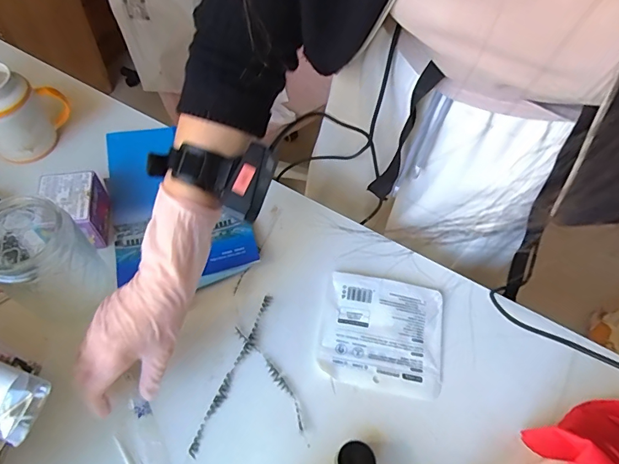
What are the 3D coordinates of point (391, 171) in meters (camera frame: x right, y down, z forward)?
(0.104, -0.077, 0.562)

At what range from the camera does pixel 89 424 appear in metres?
0.428

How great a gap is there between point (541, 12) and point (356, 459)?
0.379 meters

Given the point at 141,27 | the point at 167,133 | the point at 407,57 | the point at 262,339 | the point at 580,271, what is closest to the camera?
the point at 407,57

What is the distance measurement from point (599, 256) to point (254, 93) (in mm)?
1459

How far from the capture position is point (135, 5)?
2.927 feet

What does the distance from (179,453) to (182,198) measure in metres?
0.254

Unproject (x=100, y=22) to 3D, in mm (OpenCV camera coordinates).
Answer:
(-781, -781, 1547)

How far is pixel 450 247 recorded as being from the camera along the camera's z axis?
60.9 centimetres

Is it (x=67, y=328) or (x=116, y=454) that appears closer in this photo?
(x=116, y=454)

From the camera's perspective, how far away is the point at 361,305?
0.504 metres

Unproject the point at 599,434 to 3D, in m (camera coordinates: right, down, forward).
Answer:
(0.275, 0.193, 0.434)

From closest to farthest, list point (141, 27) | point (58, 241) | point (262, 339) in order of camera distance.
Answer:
point (58, 241)
point (262, 339)
point (141, 27)

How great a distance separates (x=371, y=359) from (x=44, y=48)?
1.421 meters

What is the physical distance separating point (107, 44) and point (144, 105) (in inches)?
10.26

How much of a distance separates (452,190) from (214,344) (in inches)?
12.92

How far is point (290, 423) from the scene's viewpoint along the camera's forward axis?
17.49 inches

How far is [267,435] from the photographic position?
0.437 meters

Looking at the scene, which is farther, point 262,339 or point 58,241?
point 262,339

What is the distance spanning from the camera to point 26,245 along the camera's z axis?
466 millimetres

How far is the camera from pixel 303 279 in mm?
526

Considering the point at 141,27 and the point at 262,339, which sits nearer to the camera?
the point at 262,339

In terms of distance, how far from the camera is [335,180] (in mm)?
741
